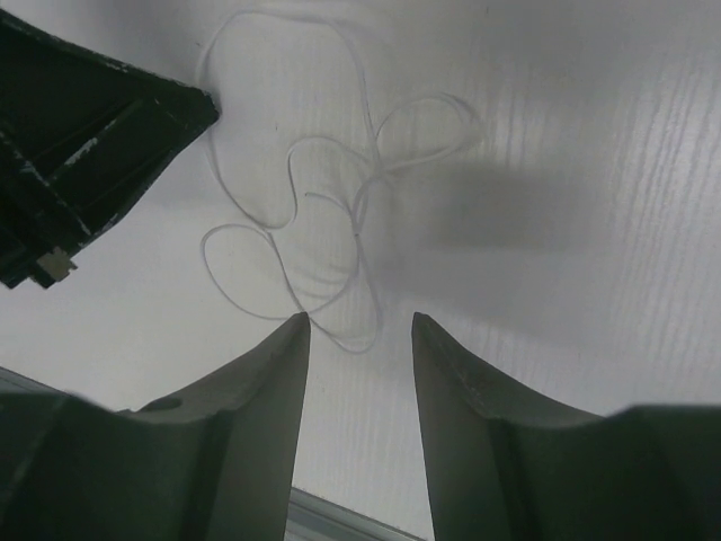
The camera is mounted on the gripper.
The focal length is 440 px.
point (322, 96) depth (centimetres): 16.7
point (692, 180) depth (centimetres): 12.9
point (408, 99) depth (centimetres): 15.5
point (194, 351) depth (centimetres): 24.3
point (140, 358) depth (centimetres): 26.6
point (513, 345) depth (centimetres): 16.7
